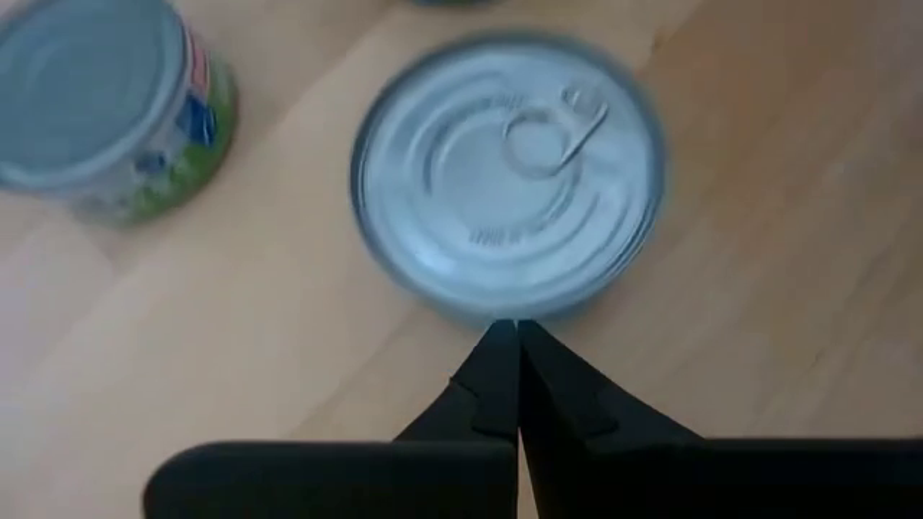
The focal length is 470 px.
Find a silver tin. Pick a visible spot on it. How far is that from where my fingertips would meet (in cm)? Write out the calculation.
Where the fingertips would meet: at (508, 346), depth ≈ 11.0 cm
Silver tin: at (508, 182), depth ≈ 12.4 cm
Ahead = object depth - fingertip depth = 12.4 - 11.0 = 1.4 cm
Right of the fingertips ≈ 0.1 cm
Down from the fingertips ≈ -4.1 cm
Distance = sqrt(ahead^2 + right^2 + down^2) = sqrt(1.4^2 + 0.1^2 + (-4.1)^2) = 4.3 cm
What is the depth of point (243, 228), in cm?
17.2
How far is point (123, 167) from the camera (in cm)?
15.4
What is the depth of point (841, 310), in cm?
13.7
